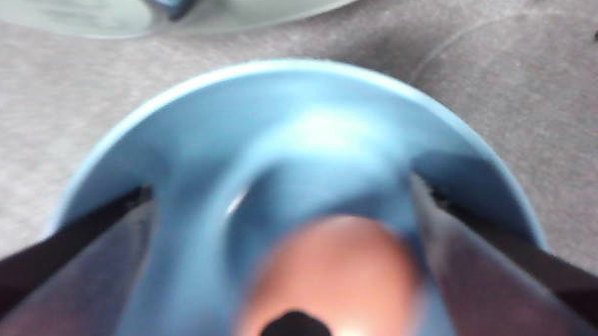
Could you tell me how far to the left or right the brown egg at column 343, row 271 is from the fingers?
0.014 meters to the right
